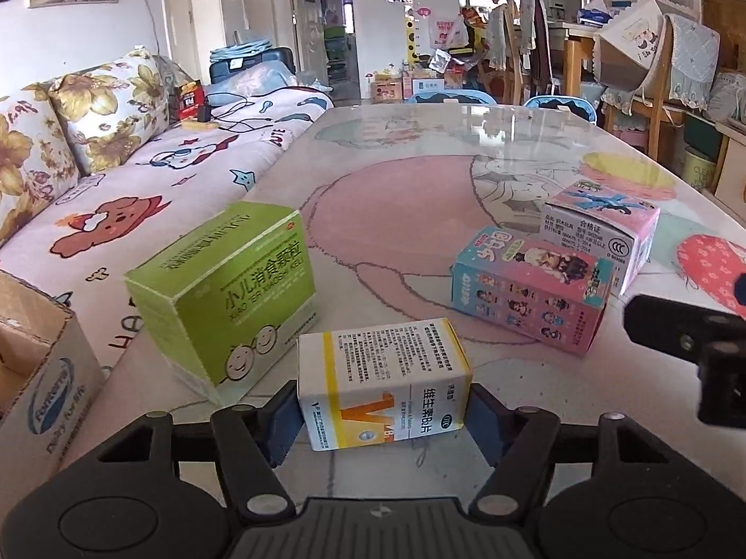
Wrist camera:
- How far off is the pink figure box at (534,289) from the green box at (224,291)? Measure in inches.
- 5.3 inches
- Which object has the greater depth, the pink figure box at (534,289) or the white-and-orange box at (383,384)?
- the pink figure box
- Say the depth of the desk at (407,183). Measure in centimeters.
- 37.5 centimeters
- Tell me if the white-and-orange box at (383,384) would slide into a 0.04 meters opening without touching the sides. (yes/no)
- no
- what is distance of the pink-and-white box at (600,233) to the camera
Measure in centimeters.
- 20.8 centimeters
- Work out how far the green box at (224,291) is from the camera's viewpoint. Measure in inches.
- 5.6 inches
